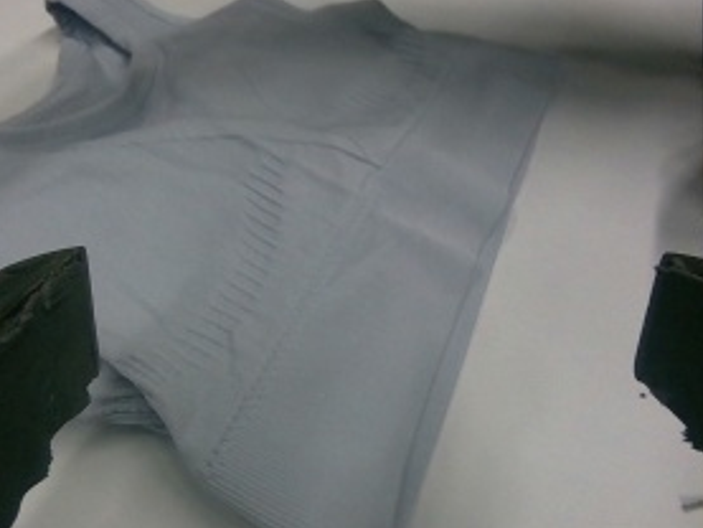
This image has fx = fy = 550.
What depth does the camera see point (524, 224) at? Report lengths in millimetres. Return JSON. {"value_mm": 262}
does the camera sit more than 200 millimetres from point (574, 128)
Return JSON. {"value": true}
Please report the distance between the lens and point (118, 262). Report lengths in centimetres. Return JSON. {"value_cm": 19.9}
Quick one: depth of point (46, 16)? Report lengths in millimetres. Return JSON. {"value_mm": 375}
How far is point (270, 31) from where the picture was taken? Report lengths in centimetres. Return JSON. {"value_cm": 32.9}
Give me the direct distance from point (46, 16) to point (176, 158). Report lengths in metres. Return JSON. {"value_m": 0.246}
